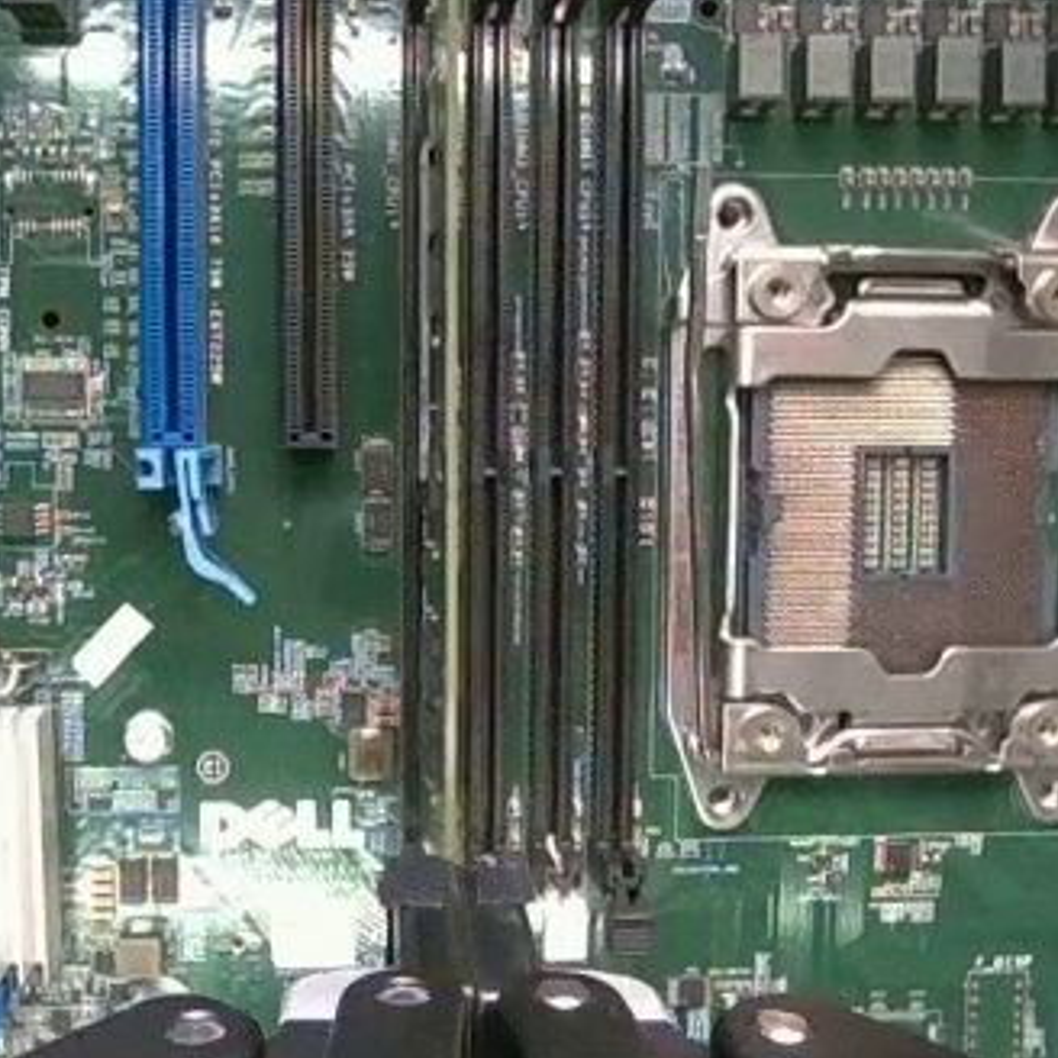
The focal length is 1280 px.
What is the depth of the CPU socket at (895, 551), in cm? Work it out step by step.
Physical size ≈ 8.4 cm
Opposite edges: (893, 774), (899, 248)
Size in pixels = √((899 − 893)² + (774 − 248)²) = 526 px
Distance from the camera = focal length × physical size / size in pixels = 1280 × 8.4 / 526 = 20.4 cm
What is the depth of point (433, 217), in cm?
19.9
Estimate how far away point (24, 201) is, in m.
0.196
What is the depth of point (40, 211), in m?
0.197
